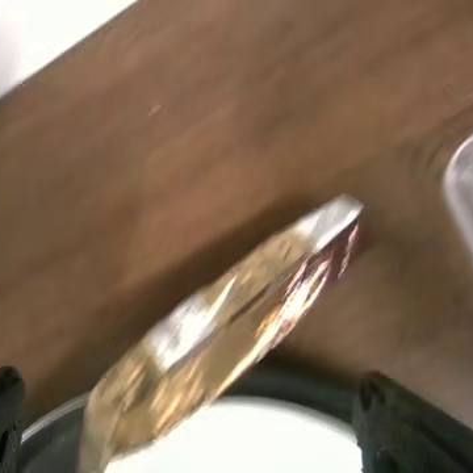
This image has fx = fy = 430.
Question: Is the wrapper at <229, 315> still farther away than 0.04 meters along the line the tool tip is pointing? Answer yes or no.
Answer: yes

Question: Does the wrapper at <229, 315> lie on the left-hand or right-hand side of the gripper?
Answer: To line up with the wrapper at <229, 315>, the gripper must shift right.

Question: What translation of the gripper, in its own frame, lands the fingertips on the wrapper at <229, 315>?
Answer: In the end effector's own frame, reaching the wrapper at <229, 315> takes a move of 0.018 meters right, 0.037 meters down and 0.082 meters forward.

